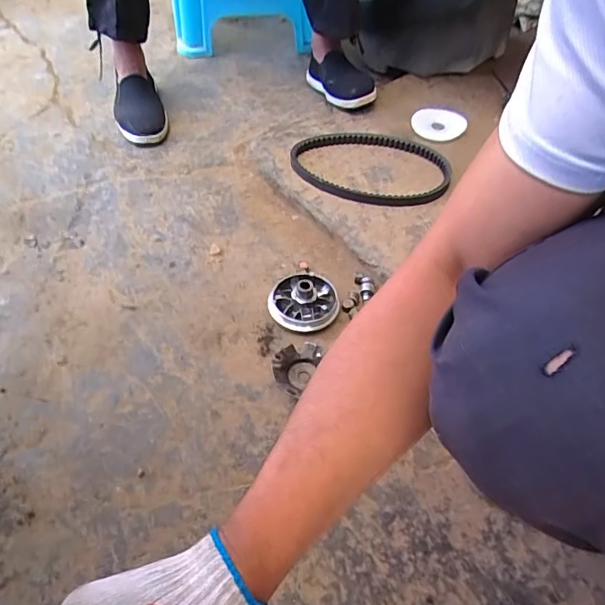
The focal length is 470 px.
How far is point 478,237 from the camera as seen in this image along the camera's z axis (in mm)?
305

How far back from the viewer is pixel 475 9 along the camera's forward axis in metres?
0.921

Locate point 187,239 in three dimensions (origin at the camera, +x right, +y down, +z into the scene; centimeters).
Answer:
(-19.6, -10.8, 80.4)

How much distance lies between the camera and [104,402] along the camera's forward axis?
23.57 inches

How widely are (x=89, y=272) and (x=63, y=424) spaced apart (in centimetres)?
26.6

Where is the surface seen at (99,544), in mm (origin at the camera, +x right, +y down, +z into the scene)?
(-218, 260, 503)

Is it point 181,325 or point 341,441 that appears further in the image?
point 181,325

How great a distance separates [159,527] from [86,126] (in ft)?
2.888

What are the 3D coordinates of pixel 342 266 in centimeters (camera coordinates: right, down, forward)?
(6.6, -5.9, 76.2)

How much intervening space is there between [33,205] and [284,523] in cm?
82.1

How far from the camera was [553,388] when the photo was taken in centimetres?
17.9

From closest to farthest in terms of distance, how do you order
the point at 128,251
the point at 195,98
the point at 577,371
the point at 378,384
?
the point at 577,371 → the point at 378,384 → the point at 128,251 → the point at 195,98

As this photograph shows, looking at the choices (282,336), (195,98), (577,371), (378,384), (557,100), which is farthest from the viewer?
(195,98)

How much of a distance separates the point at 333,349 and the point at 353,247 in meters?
0.445

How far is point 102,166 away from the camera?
93.2 centimetres

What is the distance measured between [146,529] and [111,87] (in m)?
1.029

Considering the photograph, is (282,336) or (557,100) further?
(282,336)

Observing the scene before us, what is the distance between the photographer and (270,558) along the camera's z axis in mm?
259

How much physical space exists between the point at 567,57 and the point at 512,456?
206 mm

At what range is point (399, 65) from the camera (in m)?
1.060

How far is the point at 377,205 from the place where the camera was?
0.801 metres

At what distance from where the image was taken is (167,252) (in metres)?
0.784

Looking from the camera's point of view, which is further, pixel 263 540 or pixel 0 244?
pixel 0 244
